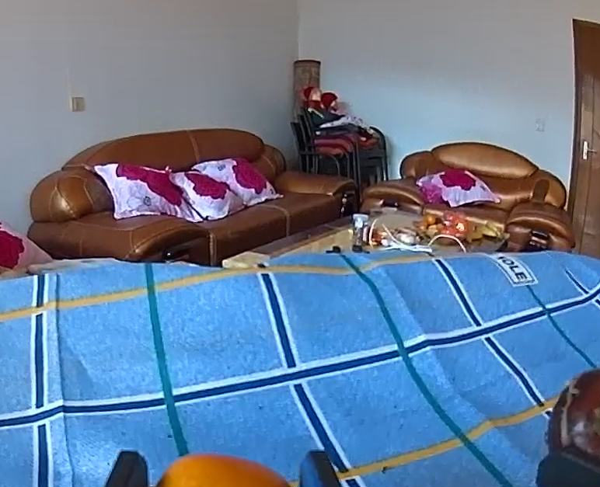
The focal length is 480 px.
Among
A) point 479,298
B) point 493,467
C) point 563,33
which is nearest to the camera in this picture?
point 493,467

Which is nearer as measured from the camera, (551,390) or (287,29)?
(551,390)

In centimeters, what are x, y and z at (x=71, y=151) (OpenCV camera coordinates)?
(-130.6, -59.9, 255.2)

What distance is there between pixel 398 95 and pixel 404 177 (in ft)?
2.884

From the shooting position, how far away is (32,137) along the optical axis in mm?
2305

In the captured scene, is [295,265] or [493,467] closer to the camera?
[493,467]

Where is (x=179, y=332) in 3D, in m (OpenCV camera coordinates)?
(-0.075, 0.054, 0.284)

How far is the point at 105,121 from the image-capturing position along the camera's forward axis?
107.28 inches

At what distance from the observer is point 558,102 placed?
3.514 metres

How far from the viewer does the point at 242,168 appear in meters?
3.038

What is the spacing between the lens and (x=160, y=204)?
2275 millimetres

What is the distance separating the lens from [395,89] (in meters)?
4.124

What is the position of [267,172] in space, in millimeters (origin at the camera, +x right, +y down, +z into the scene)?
(-225, -522, 3475)

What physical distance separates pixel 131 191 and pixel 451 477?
7.436 ft

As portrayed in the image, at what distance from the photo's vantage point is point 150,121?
304.4cm

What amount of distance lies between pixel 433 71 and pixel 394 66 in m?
0.357

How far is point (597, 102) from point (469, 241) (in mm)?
2642

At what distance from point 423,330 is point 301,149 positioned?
3.930 meters

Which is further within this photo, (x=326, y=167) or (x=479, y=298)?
(x=326, y=167)

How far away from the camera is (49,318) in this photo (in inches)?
10.70

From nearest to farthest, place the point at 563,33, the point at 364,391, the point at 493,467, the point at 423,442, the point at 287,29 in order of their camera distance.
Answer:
the point at 493,467 → the point at 423,442 → the point at 364,391 → the point at 563,33 → the point at 287,29

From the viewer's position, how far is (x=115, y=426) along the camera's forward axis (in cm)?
22.8

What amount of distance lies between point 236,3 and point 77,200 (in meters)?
2.368
